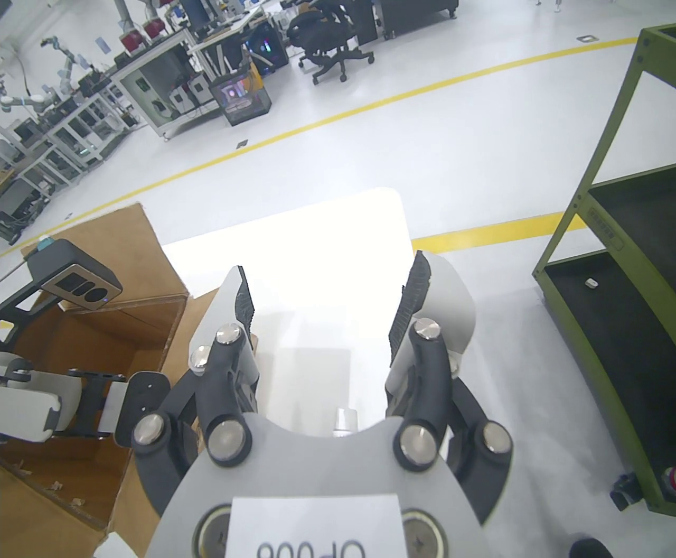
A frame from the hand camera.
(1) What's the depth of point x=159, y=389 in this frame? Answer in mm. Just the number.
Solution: 218
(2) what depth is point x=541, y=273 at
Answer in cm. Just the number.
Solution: 78.2
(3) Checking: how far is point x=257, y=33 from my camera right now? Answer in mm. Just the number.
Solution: 2870
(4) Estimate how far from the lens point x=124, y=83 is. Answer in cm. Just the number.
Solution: 264.3
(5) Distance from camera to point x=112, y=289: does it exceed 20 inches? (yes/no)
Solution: No.
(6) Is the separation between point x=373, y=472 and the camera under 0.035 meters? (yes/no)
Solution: No.
